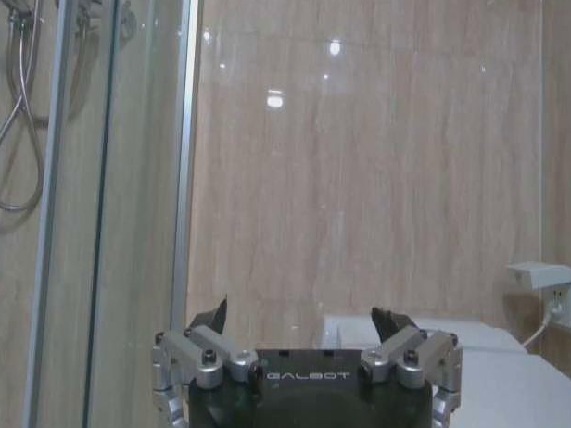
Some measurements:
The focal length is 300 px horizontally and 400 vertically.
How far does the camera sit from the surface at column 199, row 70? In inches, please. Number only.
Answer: 34.7
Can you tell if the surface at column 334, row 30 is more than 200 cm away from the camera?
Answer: No.
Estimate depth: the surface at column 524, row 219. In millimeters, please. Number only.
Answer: 846
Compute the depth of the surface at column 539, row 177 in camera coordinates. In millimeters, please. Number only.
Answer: 864
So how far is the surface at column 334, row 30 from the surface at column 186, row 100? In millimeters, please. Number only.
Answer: 469
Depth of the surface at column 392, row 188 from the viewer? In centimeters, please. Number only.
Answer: 87.6
